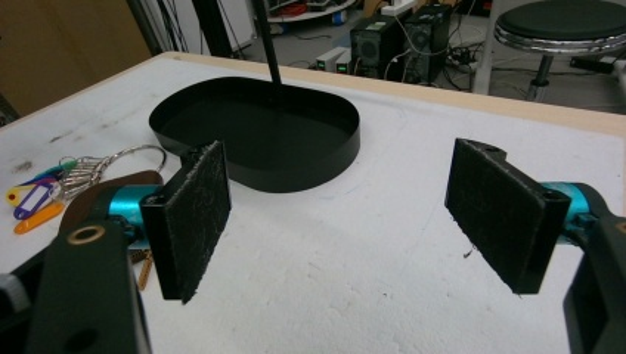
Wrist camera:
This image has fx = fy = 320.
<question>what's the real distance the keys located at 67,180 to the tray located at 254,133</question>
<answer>9.0 inches</answer>
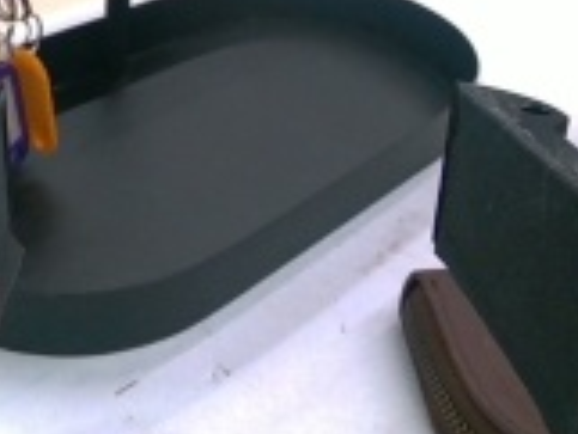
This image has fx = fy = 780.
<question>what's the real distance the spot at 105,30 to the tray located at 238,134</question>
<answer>3.2 inches</answer>
